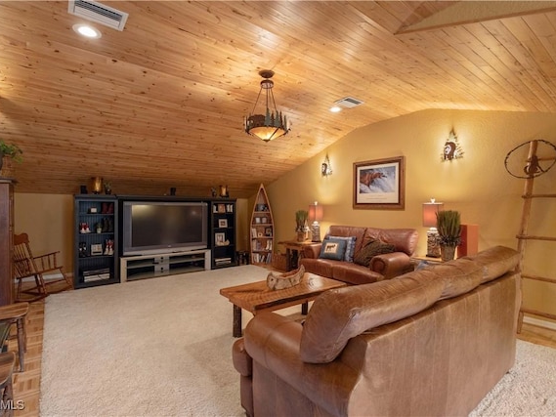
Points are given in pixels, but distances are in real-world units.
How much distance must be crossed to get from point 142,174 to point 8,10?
3.17 metres

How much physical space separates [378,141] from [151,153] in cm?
355

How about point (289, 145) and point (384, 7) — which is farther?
point (289, 145)

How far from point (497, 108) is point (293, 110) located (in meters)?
2.38

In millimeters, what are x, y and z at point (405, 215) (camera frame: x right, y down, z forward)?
(1907, 104, 4599)

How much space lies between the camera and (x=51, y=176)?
4.50 m

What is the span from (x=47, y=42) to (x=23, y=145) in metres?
1.99

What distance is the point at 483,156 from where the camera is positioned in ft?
12.4

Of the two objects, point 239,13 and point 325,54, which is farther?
point 325,54

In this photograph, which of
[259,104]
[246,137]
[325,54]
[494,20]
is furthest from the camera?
[246,137]

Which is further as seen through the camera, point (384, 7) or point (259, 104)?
point (259, 104)

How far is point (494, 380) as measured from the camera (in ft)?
6.91

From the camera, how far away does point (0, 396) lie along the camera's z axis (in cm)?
140

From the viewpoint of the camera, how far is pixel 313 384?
124cm

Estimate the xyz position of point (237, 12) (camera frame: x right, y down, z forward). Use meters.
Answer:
(-0.29, -1.39, 2.14)

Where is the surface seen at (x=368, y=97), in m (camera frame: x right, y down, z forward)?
(1.11, -1.36, 3.74)

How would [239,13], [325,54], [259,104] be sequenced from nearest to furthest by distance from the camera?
1. [239,13]
2. [325,54]
3. [259,104]

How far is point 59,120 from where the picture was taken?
136 inches

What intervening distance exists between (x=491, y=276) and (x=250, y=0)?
7.78 ft

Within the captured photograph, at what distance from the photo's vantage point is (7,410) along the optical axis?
5.34 ft

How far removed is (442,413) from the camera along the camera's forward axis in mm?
1597

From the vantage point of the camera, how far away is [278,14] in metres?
2.13

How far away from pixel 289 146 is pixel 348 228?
1722mm
